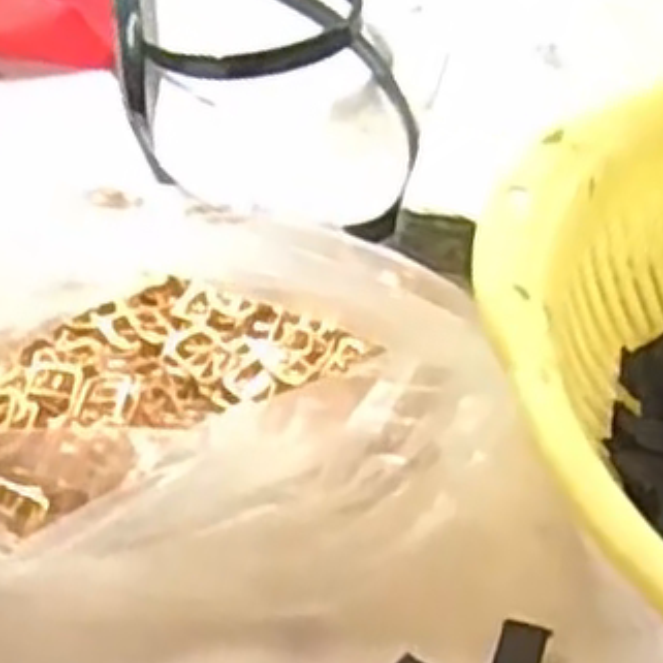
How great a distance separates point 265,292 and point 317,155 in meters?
0.090

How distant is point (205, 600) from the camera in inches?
17.02

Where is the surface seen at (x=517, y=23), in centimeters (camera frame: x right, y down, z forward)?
(8.7, -14.5, 63.8)

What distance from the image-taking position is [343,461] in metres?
0.442

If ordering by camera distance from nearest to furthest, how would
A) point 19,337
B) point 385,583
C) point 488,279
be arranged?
1. point 488,279
2. point 385,583
3. point 19,337

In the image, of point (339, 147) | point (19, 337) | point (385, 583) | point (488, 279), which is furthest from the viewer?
point (339, 147)

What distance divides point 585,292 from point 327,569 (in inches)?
4.80

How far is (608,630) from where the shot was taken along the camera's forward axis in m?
0.432

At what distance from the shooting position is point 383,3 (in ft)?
2.199

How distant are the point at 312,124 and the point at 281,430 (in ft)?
0.673

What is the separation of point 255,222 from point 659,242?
16.2cm

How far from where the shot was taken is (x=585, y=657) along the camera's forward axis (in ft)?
1.401

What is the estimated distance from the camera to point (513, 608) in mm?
434

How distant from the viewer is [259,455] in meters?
0.440

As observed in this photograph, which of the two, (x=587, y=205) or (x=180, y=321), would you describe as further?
(x=180, y=321)

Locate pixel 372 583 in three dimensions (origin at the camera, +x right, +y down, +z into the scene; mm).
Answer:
(13, 80, 437)

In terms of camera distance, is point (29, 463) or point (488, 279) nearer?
point (488, 279)

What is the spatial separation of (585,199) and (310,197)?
0.157 meters

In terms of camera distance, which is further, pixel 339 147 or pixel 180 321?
pixel 339 147

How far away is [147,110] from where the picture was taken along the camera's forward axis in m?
0.607

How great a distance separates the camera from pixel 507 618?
0.433 m

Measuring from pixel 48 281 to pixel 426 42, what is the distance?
23.1 centimetres

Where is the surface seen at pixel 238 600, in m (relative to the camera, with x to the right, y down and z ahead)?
(-0.029, 0.084, 0.434)
